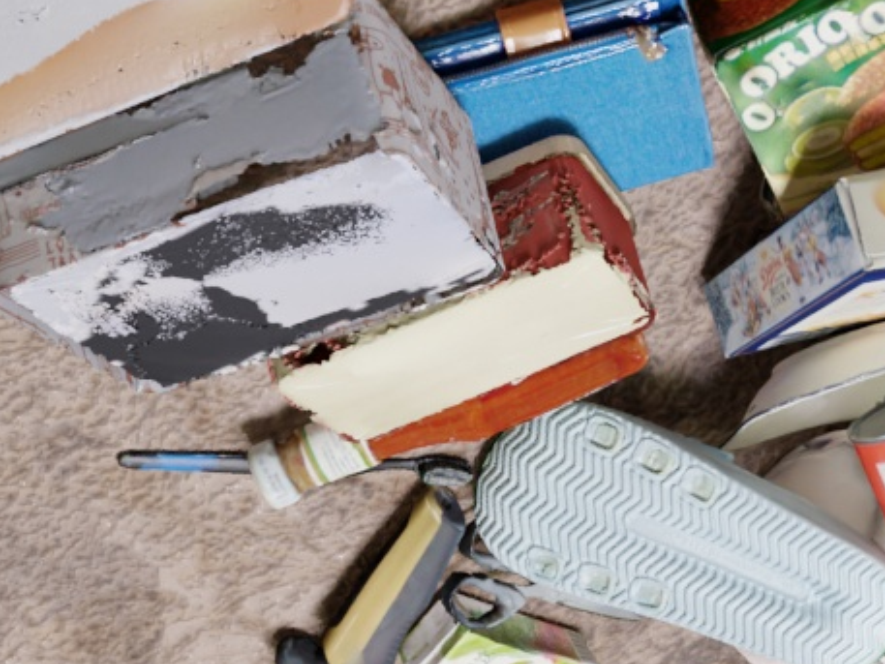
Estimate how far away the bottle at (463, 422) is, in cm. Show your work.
Edges: (253, 480), (648, 349)
Physical size parallel to the image plane ~ 21.0 cm
Size in the image = sqrt((648 - 253)**2 + (480 - 349)**2) = 416 px
Focal length ~ 1780 px
Depth = focal length * physical size / size in the image = 1780 * 21.0 / 416 = 89.9 cm
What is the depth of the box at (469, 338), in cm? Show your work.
Edges: (311, 420), (593, 155)
Physical size parallel to the image plane ~ 17.6 cm
Size in the image = sqrt((593 - 311)**2 + (420 - 155)**2) = 387 px
Depth = focal length * physical size / size in the image = 1780 * 17.6 / 387 = 81.0 cm
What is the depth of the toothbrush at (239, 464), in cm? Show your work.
Edges: (117, 462), (474, 471)
Physical size parallel to the image plane ~ 18.6 cm
Size in the image = sqrt((474 - 117)**2 + (471 - 462)**2) = 357 px
Depth = focal length * physical size / size in the image = 1780 * 18.6 / 357 = 92.7 cm
